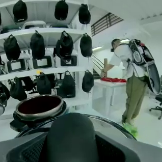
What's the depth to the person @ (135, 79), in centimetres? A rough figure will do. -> 100 centimetres
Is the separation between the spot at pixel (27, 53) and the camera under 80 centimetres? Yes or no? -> No
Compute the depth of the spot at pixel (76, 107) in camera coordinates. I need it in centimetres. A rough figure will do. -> 97 centimetres
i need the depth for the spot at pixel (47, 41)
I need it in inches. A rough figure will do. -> 37 inches
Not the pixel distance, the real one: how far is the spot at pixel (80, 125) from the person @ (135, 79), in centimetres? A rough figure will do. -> 119 centimetres
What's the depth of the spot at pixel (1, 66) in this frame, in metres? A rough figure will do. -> 0.66 metres
